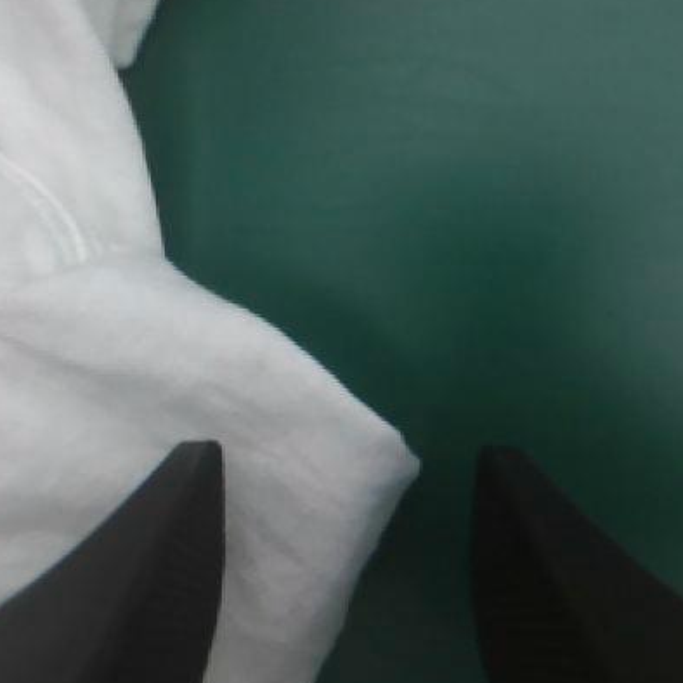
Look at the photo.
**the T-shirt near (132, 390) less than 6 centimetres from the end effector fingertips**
yes

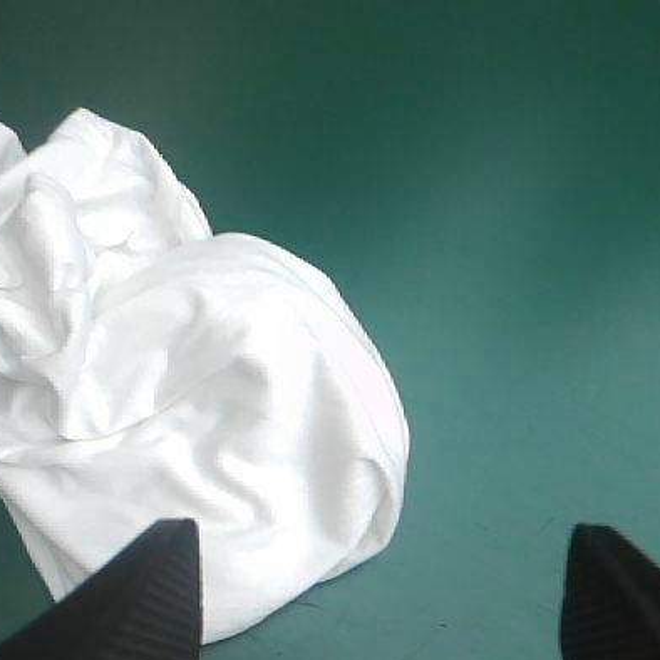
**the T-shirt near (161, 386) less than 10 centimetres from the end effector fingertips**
no

